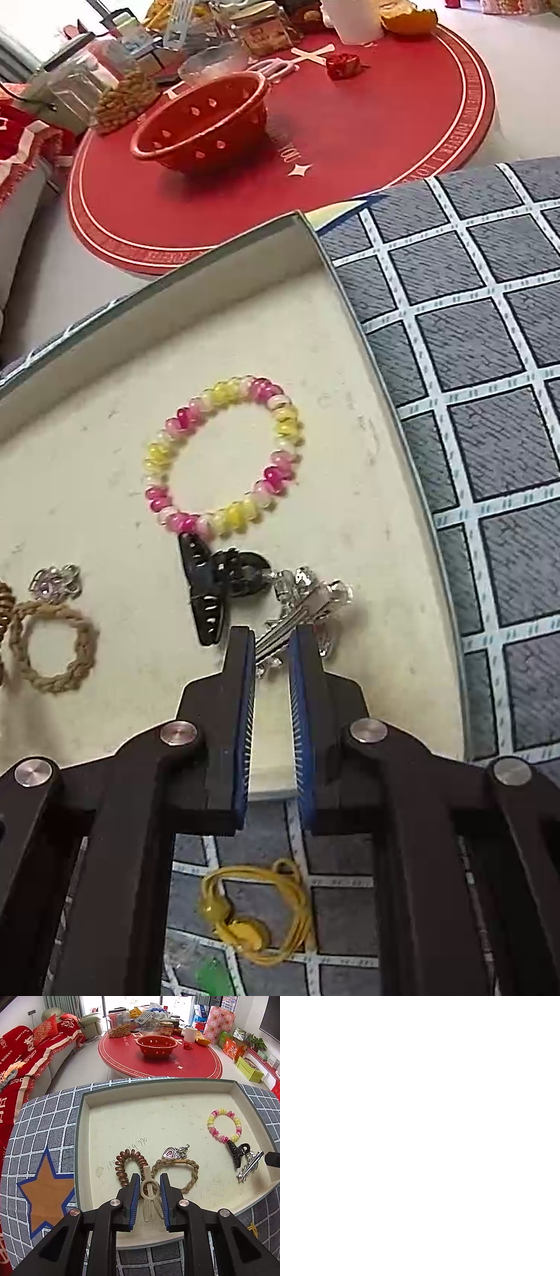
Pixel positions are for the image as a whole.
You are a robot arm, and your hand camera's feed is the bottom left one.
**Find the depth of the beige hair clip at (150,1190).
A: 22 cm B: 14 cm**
B

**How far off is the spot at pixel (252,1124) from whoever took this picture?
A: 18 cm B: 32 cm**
A

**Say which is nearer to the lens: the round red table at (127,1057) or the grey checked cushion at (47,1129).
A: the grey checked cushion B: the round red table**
A

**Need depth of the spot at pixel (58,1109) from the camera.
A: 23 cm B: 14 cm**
A

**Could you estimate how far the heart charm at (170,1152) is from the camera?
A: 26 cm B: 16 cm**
B

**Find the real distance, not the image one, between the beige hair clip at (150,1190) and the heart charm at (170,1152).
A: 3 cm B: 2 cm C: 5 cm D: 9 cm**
C

